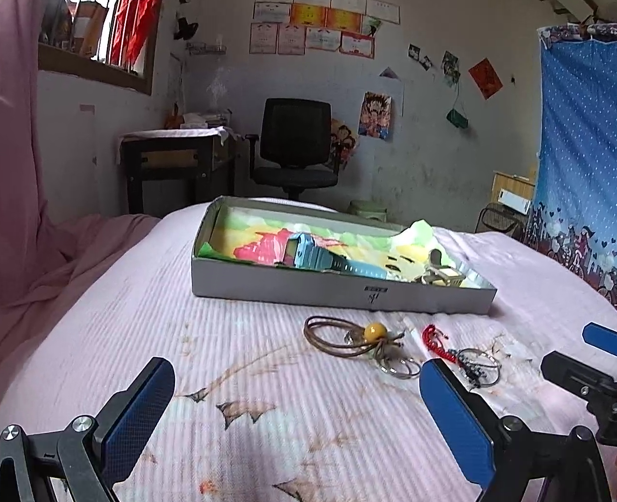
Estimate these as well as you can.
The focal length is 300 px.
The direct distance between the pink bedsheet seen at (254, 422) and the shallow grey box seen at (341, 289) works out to 15 centimeters.
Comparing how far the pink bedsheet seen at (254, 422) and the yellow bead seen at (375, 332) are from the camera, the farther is the yellow bead.
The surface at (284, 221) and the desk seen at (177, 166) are 76 centimeters apart.
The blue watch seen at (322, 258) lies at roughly 28 centimeters from the camera.
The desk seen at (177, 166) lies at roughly 102 centimeters from the camera.
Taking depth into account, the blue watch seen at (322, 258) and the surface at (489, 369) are 19 centimeters apart.
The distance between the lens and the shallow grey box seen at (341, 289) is 26 centimeters.
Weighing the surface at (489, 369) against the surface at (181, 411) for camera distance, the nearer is the surface at (181, 411).
